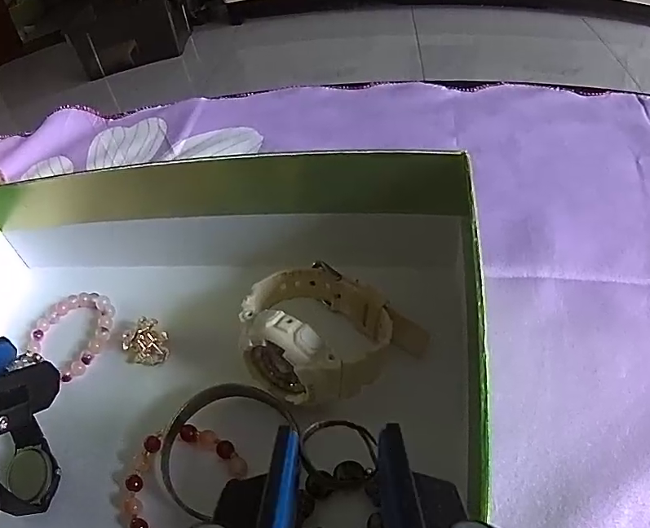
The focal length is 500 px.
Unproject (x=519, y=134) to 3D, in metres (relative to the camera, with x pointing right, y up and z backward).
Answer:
(0.133, 0.092, -0.322)

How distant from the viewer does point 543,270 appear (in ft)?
0.80

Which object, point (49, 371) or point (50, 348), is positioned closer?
point (49, 371)

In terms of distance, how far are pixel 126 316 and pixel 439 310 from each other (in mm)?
164

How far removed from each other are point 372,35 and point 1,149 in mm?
1273

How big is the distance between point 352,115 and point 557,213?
6.47 inches

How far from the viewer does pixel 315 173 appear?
0.21 metres

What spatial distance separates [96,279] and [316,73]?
1.19 meters

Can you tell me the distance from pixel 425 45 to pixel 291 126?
1.20 metres

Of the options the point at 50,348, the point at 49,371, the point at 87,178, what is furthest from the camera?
the point at 50,348

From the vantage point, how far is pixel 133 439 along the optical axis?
21.0 centimetres

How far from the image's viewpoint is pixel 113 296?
269 millimetres

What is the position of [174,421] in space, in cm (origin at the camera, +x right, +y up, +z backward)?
(-6.5, -6.7, -20.2)

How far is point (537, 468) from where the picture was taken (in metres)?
0.18

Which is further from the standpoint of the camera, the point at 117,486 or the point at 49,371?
the point at 117,486

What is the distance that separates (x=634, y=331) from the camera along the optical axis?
21.1 centimetres

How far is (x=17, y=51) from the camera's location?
2151 millimetres

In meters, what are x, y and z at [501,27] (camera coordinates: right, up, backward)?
(0.555, 0.778, -1.426)

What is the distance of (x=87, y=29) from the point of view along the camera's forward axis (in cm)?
143.0

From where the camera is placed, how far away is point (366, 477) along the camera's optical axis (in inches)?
7.11

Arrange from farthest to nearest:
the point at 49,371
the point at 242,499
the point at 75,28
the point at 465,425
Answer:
the point at 75,28
the point at 465,425
the point at 49,371
the point at 242,499

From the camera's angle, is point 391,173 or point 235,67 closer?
point 391,173
